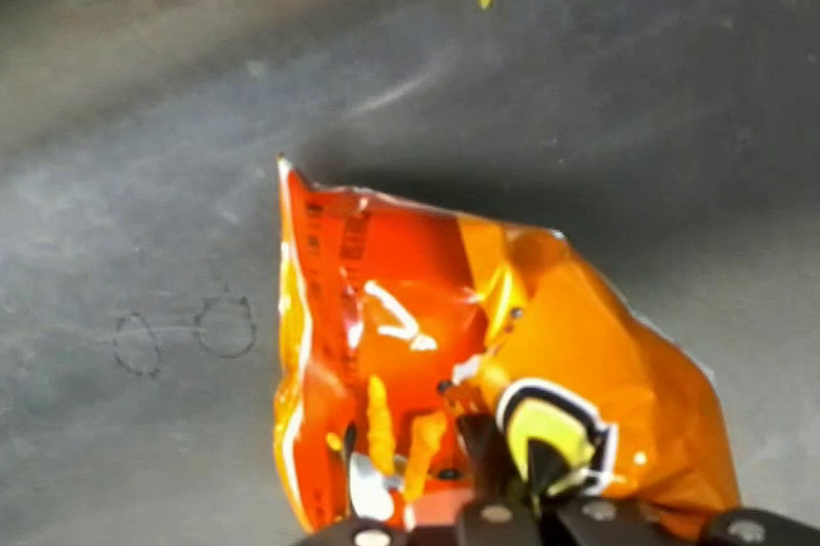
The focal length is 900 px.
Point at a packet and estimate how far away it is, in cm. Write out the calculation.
Position in the image: (390, 277)
Endpoints: (278, 346), (679, 350)
Size in pixels = √((679 − 278)² + (350 − 346)²) = 401 px
True size ≈ 6.9 cm
Depth = focal length × true size / size in pixels = 900 × 6.9 / 401 = 15.5 cm
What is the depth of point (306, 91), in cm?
18.6
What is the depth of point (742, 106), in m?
0.19
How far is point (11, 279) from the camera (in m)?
0.21
